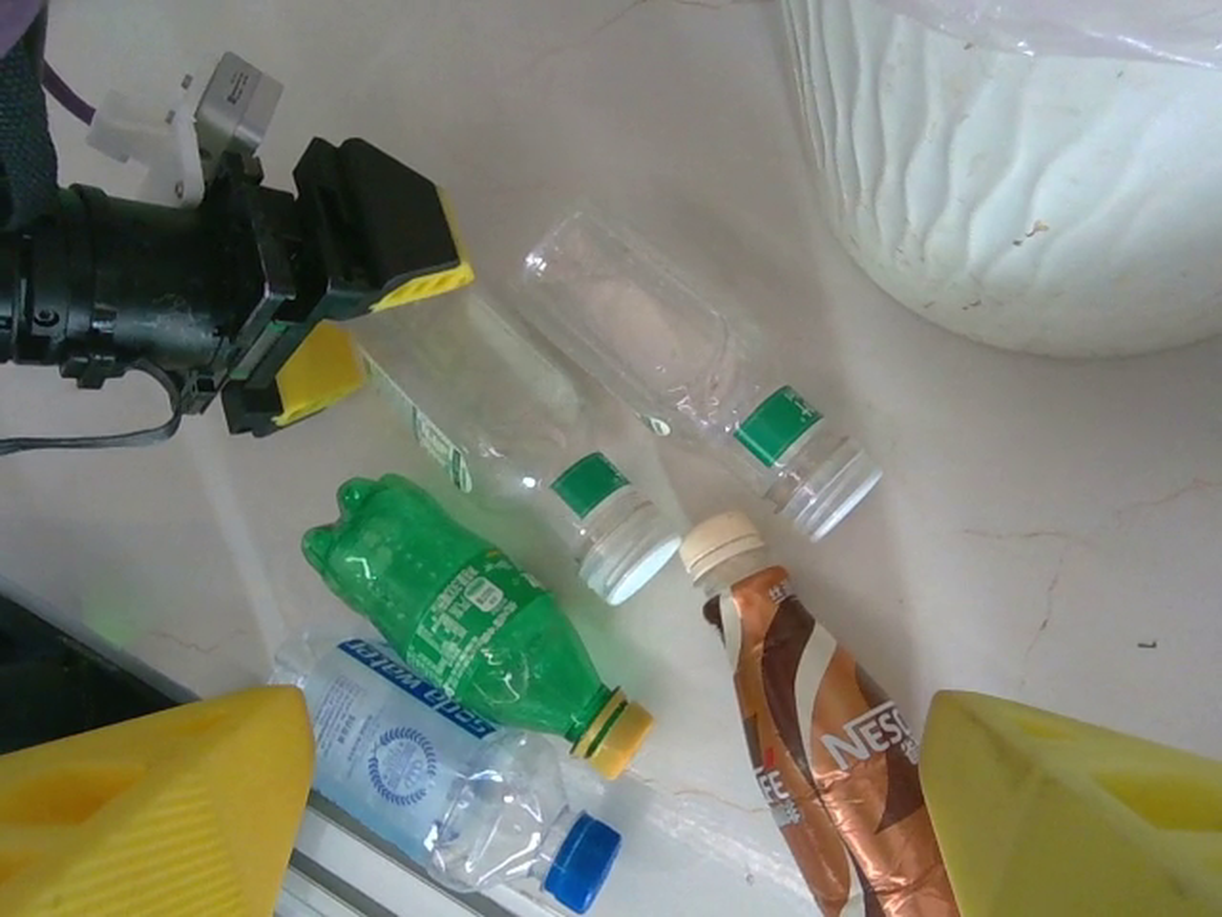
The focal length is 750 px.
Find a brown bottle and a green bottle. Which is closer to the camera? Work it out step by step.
Brown bottle: at (821, 736), depth ≈ 25.5 cm
Green bottle: at (459, 612), depth ≈ 28.8 cm
Comparison: 25.5 < 28.8
Closer: brown bottle
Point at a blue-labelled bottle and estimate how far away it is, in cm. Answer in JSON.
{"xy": [411, 765], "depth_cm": 28.8}
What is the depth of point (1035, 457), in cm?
29.2
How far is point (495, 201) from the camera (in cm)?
37.1
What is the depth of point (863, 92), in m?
0.18
